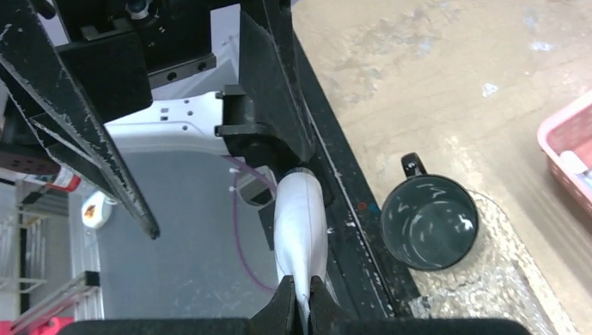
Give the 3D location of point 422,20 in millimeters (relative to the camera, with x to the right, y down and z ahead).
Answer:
(172, -200, 510)

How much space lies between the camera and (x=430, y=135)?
17.93 inches

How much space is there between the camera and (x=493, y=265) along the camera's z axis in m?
0.373

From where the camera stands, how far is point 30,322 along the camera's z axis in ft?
2.399

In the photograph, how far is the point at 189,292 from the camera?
1.902ft

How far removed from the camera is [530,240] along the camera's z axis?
1.195 ft

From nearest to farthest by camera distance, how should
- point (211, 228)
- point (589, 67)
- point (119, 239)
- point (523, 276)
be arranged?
point (523, 276) < point (589, 67) < point (211, 228) < point (119, 239)

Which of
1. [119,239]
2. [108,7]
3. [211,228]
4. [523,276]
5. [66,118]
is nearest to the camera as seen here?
[66,118]

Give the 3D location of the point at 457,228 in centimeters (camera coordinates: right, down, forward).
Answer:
(17.3, 6.5, 38.9)

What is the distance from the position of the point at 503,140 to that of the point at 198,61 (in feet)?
1.127

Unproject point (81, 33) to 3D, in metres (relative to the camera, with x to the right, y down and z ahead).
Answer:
(-0.099, -0.062, 0.178)

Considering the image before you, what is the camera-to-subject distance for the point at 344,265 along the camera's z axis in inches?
18.13

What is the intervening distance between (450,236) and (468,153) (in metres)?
0.102

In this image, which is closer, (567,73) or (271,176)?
(567,73)

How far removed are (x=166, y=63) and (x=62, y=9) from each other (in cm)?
5.5

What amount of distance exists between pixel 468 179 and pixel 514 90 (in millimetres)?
114

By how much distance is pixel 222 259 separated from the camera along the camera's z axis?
563 millimetres

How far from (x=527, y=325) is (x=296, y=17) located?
1.819 ft

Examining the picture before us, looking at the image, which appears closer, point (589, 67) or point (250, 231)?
point (589, 67)

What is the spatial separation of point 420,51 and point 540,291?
0.321m

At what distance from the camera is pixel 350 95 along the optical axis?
0.538 metres

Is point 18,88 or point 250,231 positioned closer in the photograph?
point 18,88

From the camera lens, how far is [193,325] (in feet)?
0.109
